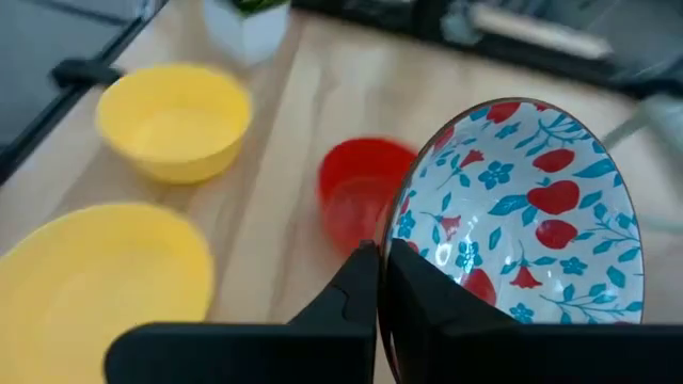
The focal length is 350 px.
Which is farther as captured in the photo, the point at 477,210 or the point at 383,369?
the point at 383,369

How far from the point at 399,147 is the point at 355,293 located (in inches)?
10.47

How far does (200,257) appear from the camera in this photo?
0.227m

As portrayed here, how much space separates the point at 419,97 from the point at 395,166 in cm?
16.1

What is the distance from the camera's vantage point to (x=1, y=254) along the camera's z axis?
0.783 feet

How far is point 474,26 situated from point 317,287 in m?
0.495

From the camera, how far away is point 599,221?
15.0cm

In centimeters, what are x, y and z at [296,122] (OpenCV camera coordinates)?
(-5.0, -7.9, 37.5)

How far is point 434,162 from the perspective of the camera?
137 millimetres

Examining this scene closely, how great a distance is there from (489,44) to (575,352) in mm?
605

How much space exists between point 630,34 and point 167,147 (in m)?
3.794

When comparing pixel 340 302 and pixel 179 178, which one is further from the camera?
pixel 179 178

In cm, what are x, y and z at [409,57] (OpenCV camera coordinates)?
(9.7, -20.1, 50.4)

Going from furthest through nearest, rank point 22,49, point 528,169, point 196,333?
point 22,49 > point 528,169 > point 196,333

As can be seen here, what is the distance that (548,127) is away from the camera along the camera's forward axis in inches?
5.62

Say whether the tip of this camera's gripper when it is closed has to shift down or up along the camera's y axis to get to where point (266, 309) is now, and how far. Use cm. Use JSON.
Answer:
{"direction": "down", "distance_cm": 6.6}

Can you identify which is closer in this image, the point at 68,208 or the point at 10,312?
the point at 10,312

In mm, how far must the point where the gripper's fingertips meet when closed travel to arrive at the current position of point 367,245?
9

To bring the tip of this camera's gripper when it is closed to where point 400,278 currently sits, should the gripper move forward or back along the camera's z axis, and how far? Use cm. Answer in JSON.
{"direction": "back", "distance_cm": 2.9}

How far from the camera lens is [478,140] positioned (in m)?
0.142

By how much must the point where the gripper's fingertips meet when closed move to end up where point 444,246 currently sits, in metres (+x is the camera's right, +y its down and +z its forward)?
(0.033, 0.004, 0.039)

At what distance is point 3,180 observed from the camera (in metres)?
0.270

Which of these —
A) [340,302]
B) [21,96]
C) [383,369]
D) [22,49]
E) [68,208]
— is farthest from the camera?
[22,49]

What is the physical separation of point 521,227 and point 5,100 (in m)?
1.781

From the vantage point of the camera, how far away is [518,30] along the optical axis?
23.85 inches

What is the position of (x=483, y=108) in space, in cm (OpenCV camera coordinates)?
(5.4, -3.3, 13.1)

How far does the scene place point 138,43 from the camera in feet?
1.310
